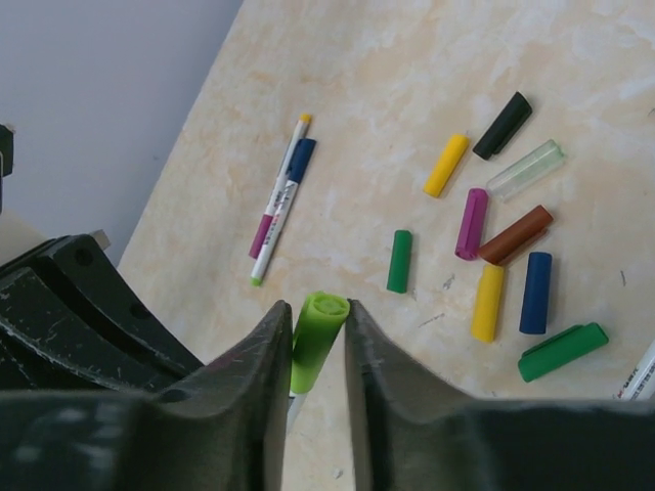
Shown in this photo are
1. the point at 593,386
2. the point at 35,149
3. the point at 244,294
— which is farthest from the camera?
the point at 35,149

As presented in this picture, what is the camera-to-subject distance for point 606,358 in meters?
0.20

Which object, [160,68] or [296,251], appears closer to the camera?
[296,251]

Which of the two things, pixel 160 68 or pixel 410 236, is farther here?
pixel 160 68

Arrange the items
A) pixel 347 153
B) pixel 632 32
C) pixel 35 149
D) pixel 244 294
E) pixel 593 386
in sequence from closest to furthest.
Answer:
pixel 593 386
pixel 632 32
pixel 347 153
pixel 244 294
pixel 35 149

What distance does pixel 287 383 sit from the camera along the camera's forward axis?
134 millimetres

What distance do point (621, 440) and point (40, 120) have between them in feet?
2.34

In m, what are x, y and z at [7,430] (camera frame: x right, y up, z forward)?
(-0.024, -0.014, 0.033)

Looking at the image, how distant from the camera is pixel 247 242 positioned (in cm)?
43.6

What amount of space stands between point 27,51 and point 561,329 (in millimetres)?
658

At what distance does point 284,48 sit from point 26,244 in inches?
14.75

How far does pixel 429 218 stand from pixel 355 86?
0.509ft

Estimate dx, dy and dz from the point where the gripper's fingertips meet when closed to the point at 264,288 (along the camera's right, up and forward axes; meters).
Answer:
(-0.054, -0.017, 0.248)

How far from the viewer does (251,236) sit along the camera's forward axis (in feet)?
1.43

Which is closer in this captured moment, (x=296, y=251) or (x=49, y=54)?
(x=296, y=251)

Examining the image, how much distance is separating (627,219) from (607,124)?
0.05 meters

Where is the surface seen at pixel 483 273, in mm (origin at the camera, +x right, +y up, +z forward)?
(87, -16, 244)

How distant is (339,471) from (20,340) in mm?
208

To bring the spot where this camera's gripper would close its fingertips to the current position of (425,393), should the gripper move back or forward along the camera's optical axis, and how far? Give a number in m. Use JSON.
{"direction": "back", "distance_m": 0.074}

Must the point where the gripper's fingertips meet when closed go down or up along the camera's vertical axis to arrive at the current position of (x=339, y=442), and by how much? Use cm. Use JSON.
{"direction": "down", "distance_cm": 11.0}

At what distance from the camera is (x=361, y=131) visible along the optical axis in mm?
359

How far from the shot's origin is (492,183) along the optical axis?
0.25 m

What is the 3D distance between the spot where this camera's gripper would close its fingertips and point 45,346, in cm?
10.5

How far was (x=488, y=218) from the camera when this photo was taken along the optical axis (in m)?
0.26

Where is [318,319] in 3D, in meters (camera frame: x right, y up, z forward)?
(-0.002, -0.021, 0.127)

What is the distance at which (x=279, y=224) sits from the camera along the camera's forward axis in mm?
399

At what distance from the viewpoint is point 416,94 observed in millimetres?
327
